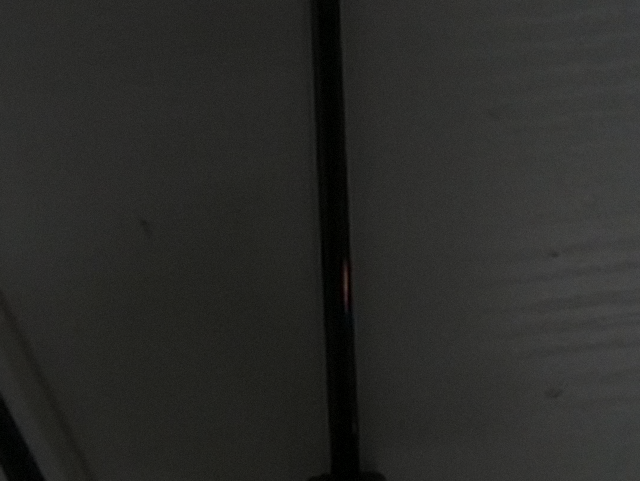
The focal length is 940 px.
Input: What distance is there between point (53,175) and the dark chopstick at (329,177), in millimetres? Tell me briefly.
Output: Approximately 37 millimeters.
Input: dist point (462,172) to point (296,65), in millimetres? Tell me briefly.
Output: I'd say 26 millimeters.
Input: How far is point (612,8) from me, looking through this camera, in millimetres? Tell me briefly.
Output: 119 millimeters or so.
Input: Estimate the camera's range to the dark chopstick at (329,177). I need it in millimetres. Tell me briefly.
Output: That's 128 millimeters.
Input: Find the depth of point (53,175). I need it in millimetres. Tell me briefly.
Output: The camera is 131 millimeters from point (53,175).
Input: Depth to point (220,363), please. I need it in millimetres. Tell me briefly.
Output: It's roughly 141 millimeters from the lens.
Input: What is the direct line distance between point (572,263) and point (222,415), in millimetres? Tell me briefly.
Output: Around 57 millimeters, point to point.
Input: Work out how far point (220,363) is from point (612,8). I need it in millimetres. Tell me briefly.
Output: They're about 73 millimeters apart.
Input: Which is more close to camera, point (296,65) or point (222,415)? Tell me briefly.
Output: Point (296,65) sits closer.
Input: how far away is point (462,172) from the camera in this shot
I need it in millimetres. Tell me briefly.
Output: The camera is 128 millimeters from point (462,172).
